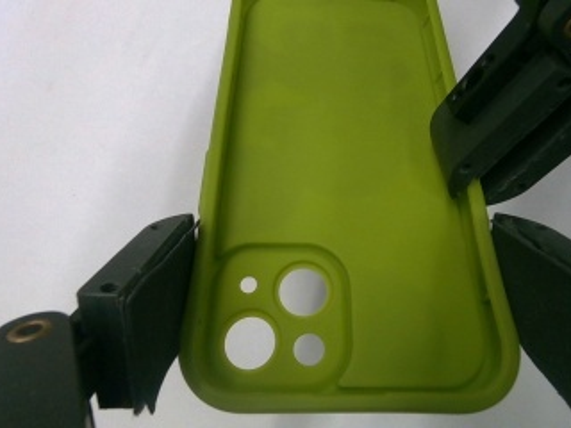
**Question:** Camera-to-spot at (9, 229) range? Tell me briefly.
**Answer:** It's roughly 0.234m from the lens.

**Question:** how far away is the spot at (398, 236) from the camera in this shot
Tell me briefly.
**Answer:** The spot at (398, 236) sits about 0.101m away.

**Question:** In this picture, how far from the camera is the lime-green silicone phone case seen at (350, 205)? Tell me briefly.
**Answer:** Its depth is about 0.108m.

